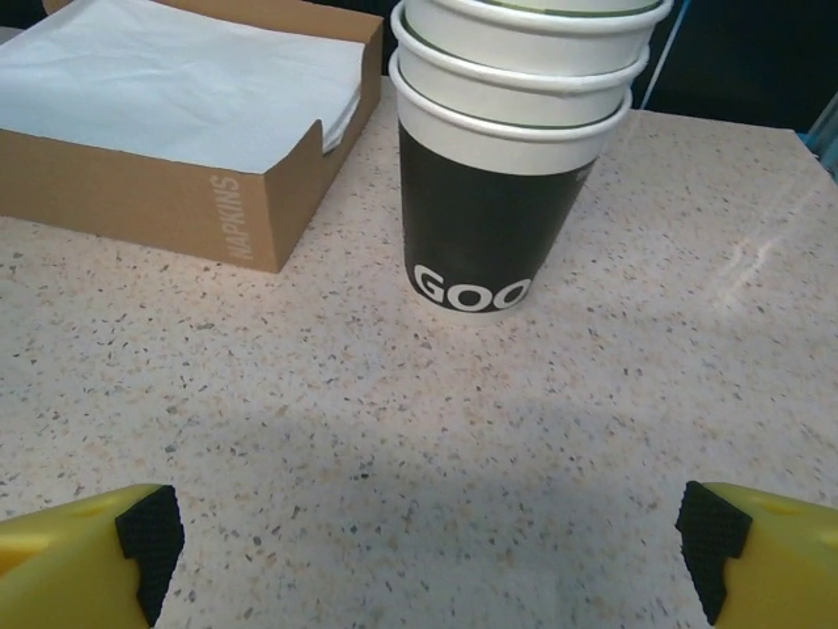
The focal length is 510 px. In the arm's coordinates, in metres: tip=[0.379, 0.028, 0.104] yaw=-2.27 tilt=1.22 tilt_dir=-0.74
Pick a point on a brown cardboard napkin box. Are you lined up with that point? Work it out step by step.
Brown cardboard napkin box: at (172, 182)
Where the gripper would land if it went straight down: below the picture
Error right in the picture ≈ -0.110 m
Error up in the picture ≈ 0.164 m
Picture right, in the arm's axes = (cos(yaw), sin(yaw)) = (cos(-2.27), sin(-2.27)) = (-0.644, -0.765)
Picture up, in the arm's axes = (-sin(yaw), cos(yaw)) = (0.765, -0.644)
Move = error right × picture right + error up × picture up = -0.110 × (-0.644, -0.765) + 0.164 × (0.765, -0.644) = (0.196, -0.021) m
Goal = tip + move = (0.379, 0.028) + (0.196, -0.021) = (0.575, 0.007) m
Distance to move = √(0.196² + (-0.021)²) = 0.197 m
Lined up (within 0.02 m)? 0.197 ≥ 0.02, so no
